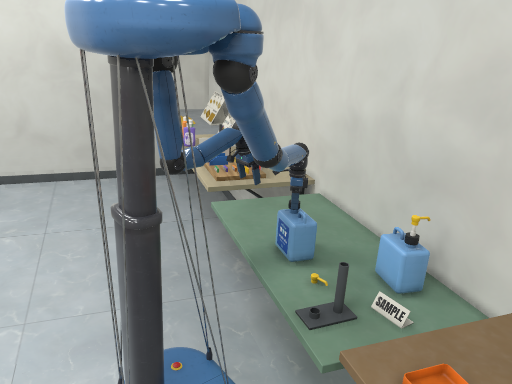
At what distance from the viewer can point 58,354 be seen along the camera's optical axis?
2.220 meters

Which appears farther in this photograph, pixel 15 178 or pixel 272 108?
pixel 15 178

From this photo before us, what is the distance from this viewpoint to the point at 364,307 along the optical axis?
1.478m

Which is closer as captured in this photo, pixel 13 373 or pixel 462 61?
pixel 462 61

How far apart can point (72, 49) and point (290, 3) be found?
2.583 metres

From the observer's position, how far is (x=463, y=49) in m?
1.485

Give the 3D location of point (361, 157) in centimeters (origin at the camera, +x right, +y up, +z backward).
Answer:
(51.9, 17.0, -211.4)

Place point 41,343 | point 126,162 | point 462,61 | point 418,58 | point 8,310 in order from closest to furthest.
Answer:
point 126,162
point 462,61
point 418,58
point 41,343
point 8,310

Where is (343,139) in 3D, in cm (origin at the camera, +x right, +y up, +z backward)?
(46.0, 27.6, -225.9)

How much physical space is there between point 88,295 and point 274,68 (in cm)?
197.3

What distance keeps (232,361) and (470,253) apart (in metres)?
1.316

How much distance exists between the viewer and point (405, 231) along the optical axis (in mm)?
1842

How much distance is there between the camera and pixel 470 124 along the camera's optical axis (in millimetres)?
1479

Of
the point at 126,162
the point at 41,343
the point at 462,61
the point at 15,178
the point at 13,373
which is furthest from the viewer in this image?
the point at 15,178

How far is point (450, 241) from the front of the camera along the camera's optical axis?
5.262 ft

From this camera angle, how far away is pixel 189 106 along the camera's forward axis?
16.007ft

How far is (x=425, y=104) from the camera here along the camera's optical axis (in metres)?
1.676

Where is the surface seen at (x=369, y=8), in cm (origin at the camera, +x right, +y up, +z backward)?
(52.0, 84.1, -196.8)

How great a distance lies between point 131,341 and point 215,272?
5.465 ft

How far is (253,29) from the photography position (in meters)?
1.044

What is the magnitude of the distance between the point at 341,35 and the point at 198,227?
212.1 cm

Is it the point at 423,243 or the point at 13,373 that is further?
the point at 13,373

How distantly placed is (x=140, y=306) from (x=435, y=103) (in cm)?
128.0
